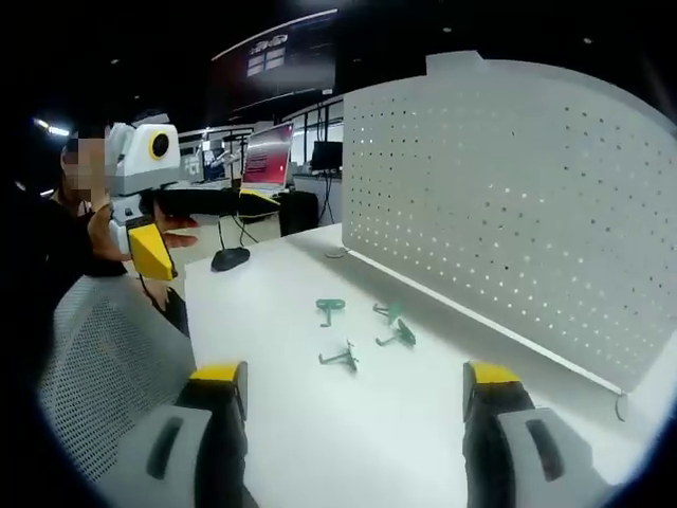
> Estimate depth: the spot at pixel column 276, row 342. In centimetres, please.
Approximately 27.5 cm.
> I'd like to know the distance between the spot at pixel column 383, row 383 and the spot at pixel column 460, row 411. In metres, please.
Approximately 0.095 m.
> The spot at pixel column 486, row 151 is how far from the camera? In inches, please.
Approximately 9.2 in.
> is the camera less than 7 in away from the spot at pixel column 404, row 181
No.
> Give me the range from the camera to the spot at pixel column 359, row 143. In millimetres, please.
Approximately 408 mm.
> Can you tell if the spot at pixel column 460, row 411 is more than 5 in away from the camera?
Yes.
